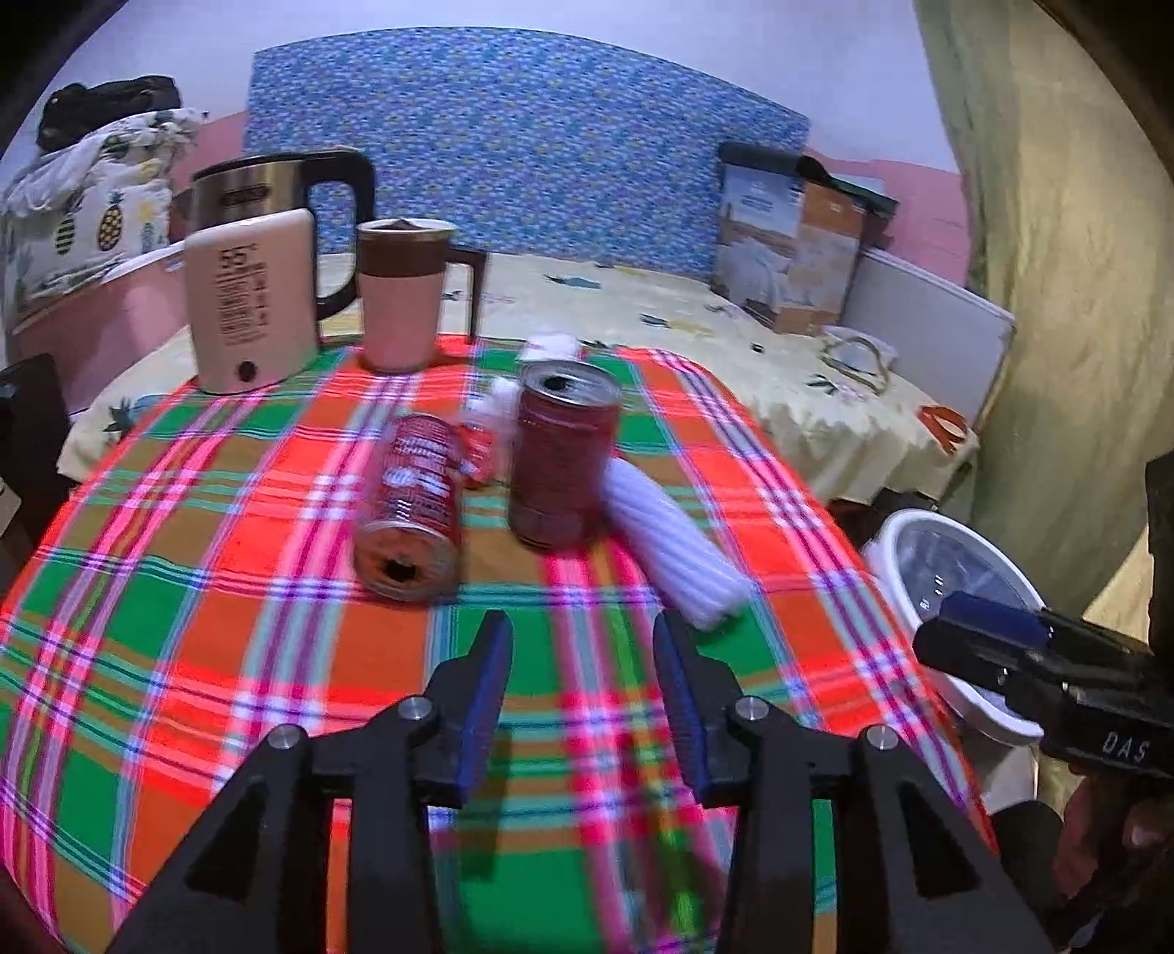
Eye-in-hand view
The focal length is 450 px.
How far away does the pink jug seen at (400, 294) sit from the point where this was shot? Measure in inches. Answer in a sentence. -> The distance from the camera to the pink jug seen at (400, 294) is 13.1 in.
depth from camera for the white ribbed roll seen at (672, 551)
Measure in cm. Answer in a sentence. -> The depth of the white ribbed roll seen at (672, 551) is 21.0 cm.
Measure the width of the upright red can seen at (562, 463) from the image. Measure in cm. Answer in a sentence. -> The width across the upright red can seen at (562, 463) works out to 4.5 cm.
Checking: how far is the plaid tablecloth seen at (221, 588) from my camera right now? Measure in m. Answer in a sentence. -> The depth of the plaid tablecloth seen at (221, 588) is 0.171 m.
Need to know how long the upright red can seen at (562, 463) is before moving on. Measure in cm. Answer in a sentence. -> In real life, the upright red can seen at (562, 463) is about 9.8 cm long.
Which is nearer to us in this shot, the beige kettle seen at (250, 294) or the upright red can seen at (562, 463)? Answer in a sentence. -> Of the two, the beige kettle seen at (250, 294) and the upright red can seen at (562, 463), the one nearest the camera is the upright red can.
